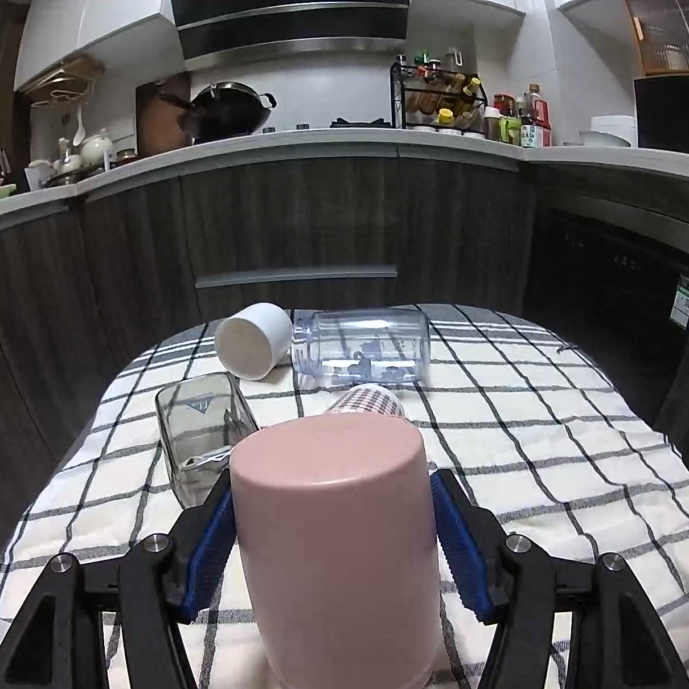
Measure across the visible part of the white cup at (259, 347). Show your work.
Real span ≈ 6.3 cm
Edges: (239, 312), (271, 369)
Span in the image = sqrt((271 - 239)^2 + (369 - 312)^2) = 65 px
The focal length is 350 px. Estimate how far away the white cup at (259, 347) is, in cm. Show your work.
Depth = focal length * real span / span in the image = 350 * 6.3 / 65 = 33.9 cm
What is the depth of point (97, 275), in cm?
90.1
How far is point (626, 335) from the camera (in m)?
0.521
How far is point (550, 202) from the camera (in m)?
0.703
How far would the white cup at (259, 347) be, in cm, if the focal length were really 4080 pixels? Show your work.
Depth = focal length * real span / span in the image = 4080 * 6.3 / 65 = 395.4 cm
